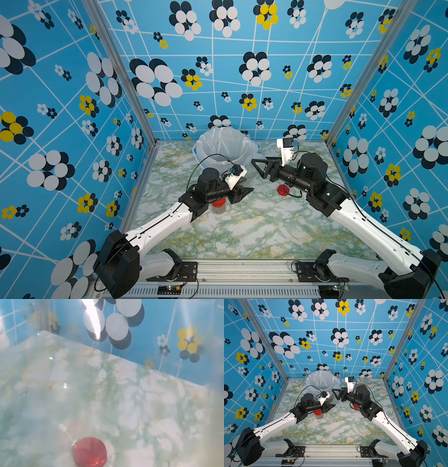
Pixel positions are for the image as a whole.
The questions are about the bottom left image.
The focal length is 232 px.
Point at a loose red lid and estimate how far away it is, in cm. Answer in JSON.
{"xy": [89, 454], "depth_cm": 43.1}
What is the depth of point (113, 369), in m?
0.668
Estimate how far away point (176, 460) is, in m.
0.445
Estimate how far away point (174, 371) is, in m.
0.693
